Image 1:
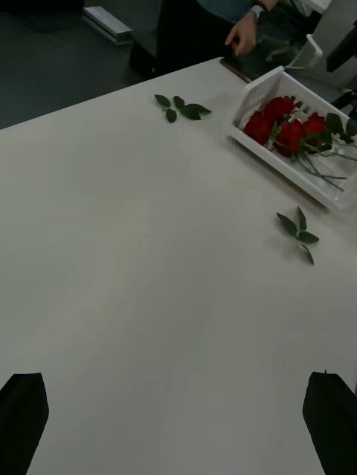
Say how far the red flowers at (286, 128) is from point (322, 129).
0.127 metres
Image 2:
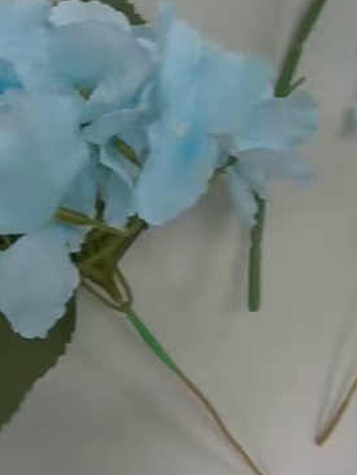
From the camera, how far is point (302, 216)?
0.273 metres
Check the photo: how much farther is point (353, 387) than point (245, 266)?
0.068 metres
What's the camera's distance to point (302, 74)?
0.244 metres
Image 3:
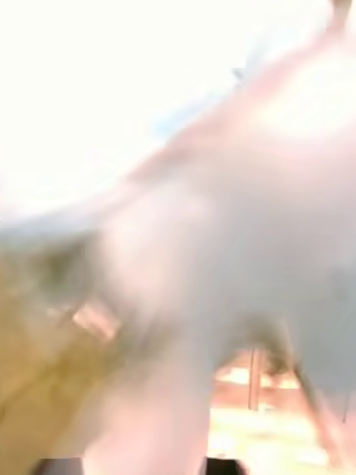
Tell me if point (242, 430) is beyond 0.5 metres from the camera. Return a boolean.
False
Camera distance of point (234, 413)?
0.295 metres
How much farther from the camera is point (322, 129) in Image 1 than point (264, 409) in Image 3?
0.466 metres
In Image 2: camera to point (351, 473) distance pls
0.368 metres
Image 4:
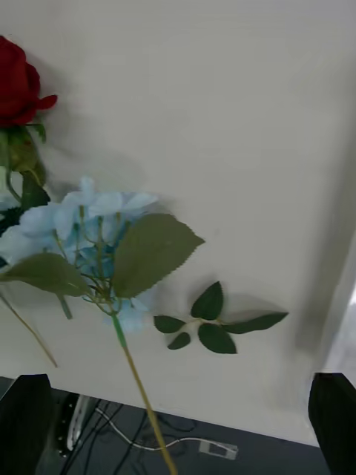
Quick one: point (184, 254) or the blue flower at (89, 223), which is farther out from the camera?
Point (184, 254)
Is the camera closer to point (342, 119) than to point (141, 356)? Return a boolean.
True
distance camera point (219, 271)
0.318 metres
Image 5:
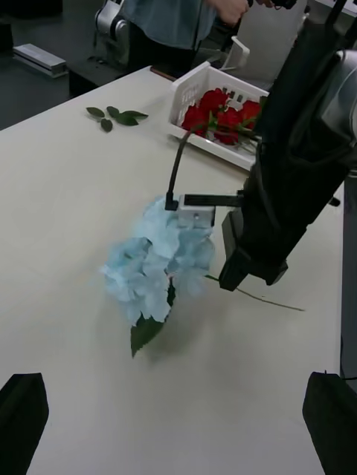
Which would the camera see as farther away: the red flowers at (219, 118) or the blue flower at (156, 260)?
The red flowers
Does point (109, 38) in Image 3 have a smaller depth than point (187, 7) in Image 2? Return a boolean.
False
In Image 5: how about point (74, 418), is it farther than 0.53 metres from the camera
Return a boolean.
False
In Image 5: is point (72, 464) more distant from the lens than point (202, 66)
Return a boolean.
False
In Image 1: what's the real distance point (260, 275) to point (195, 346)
0.188 metres
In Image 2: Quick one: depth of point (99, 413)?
0.265 metres
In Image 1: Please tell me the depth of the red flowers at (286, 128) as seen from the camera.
0.703 metres
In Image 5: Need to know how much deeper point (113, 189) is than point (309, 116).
0.300 metres
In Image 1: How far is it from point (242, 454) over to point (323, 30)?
2.284 metres
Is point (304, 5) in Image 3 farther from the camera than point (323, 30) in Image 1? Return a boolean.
False
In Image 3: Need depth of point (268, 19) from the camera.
0.241 metres
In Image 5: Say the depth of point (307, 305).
0.491 metres
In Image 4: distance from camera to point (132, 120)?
0.265 metres
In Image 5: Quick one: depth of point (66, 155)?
0.581 metres
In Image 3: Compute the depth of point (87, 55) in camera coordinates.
0.252 metres
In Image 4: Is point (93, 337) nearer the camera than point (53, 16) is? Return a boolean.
False
